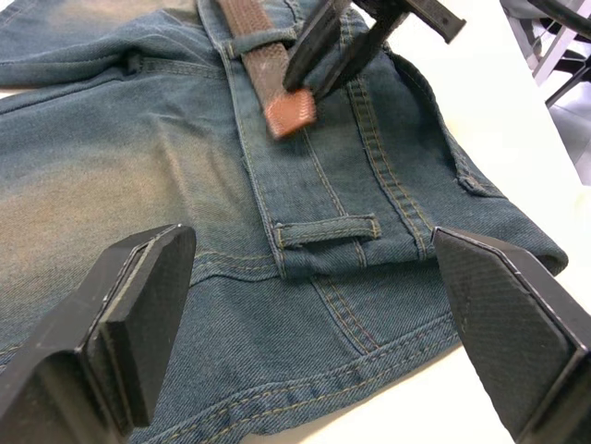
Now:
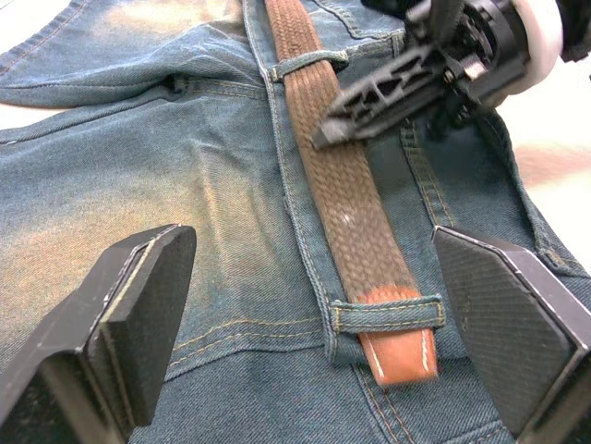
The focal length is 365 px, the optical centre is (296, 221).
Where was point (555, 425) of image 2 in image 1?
on the gripper
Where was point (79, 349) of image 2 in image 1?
on the gripper
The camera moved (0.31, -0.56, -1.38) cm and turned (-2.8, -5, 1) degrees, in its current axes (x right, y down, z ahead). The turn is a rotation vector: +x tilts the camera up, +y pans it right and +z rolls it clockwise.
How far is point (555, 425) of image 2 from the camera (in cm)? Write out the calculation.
In image 1: it moves with the camera, so can't triangulate
Depth ≈ 6.2 cm
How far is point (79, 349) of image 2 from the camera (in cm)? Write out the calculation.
In image 1: it moves with the camera, so can't triangulate
Depth ≈ 5.4 cm
